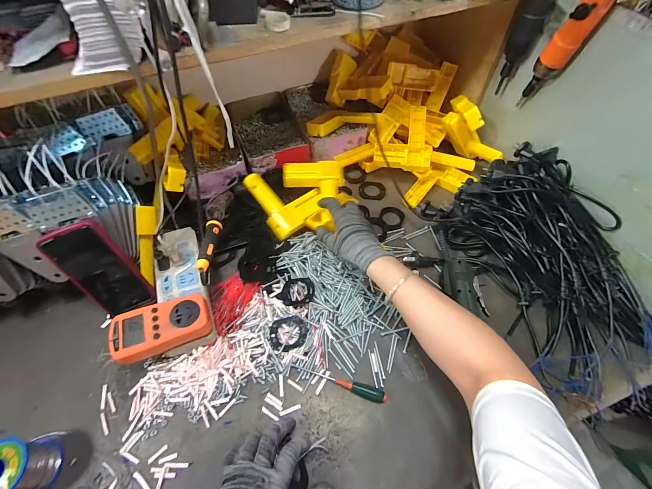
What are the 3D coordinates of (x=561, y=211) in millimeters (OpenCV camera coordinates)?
(408, -57, 528)

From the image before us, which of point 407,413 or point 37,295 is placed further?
point 37,295

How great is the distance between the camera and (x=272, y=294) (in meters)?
0.527

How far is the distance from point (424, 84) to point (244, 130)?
42.3 cm

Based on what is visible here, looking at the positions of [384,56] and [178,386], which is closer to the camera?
[178,386]

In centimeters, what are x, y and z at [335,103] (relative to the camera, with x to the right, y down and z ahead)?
(2.2, -33.4, 72.0)

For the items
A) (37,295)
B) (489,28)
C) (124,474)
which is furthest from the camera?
(489,28)

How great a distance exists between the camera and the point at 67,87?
1.197 ft

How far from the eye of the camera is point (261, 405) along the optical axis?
17.43 inches

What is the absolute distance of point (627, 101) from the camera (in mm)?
448

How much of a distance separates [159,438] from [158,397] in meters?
0.053

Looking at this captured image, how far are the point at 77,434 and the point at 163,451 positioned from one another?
0.129 meters

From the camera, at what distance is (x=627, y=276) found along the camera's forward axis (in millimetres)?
515

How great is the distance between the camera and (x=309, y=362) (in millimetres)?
470

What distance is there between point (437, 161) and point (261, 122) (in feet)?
1.407

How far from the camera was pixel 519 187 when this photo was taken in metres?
0.551

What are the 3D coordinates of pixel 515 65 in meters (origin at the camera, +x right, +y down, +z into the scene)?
(0.359, -0.341, 0.580)

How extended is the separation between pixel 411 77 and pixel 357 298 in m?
0.514

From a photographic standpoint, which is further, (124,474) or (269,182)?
(269,182)

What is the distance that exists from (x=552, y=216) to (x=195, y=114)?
711 millimetres

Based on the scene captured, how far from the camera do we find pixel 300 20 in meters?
0.437

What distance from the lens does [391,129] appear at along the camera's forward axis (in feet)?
2.232

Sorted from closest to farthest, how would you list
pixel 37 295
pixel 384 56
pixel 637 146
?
1. pixel 637 146
2. pixel 37 295
3. pixel 384 56
